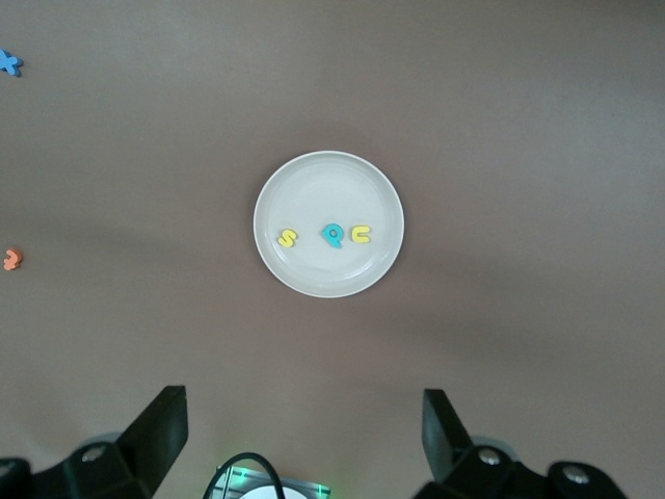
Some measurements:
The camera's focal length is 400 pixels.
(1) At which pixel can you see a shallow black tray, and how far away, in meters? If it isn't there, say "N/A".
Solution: N/A
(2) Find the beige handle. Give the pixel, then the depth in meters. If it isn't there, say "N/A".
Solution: N/A
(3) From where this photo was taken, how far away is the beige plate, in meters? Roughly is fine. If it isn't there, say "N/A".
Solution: 0.55
